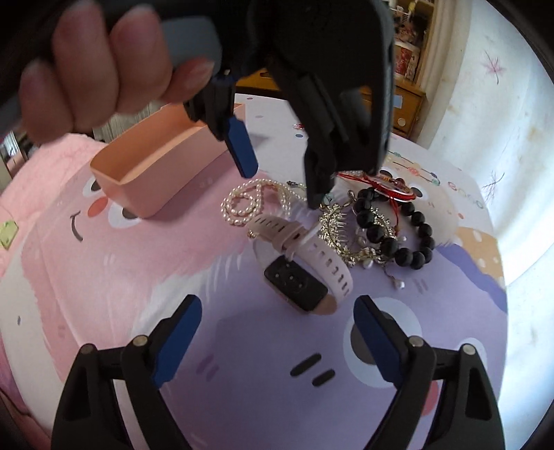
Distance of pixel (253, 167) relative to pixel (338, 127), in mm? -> 91 millimeters.
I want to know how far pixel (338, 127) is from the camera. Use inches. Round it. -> 3 inches.
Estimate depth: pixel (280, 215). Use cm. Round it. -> 18 centimeters.
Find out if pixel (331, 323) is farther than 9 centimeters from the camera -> Yes.
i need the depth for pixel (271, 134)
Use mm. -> 271 millimeters.
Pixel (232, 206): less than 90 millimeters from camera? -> No.
